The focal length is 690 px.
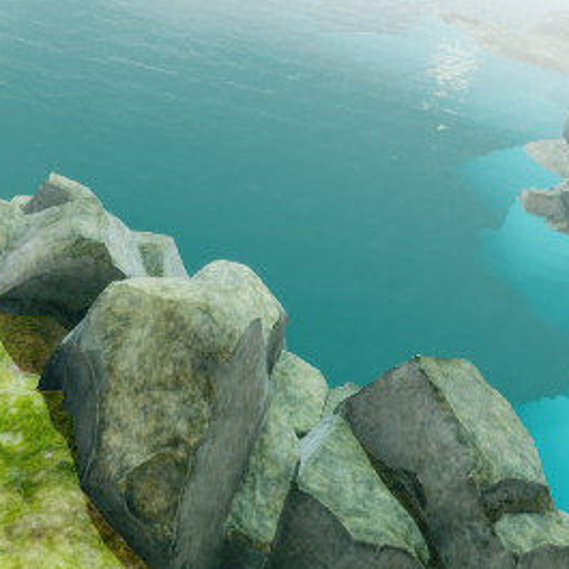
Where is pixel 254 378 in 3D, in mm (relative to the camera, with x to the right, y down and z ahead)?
(-722, 1965, 16505)

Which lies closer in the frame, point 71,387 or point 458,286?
point 71,387

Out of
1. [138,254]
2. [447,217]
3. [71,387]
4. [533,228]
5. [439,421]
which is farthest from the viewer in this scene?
[447,217]

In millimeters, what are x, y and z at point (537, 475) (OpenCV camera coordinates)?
(5969, 4258, 18174)

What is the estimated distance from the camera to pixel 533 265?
4802 cm

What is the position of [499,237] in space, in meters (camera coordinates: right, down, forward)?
(15.44, -3.81, 51.03)

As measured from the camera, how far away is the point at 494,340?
49176 mm

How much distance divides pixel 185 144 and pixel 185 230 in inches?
341

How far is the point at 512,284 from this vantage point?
160 ft

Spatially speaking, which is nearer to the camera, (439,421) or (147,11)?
(439,421)

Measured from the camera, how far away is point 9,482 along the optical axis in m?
14.6

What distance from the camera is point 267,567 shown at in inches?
656

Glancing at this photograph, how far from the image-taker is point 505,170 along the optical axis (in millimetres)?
58091

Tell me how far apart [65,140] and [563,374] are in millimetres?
35351

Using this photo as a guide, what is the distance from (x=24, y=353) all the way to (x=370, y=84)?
6594 centimetres

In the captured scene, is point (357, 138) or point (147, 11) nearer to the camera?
point (357, 138)

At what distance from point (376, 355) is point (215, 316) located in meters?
39.7

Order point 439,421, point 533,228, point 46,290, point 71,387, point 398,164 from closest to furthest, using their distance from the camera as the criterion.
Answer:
point 71,387
point 439,421
point 46,290
point 533,228
point 398,164

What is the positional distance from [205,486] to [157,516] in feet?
3.64

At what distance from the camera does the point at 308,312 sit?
194ft

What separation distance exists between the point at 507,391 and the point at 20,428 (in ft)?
123

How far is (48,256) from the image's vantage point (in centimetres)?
1858

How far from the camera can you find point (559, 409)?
117 feet
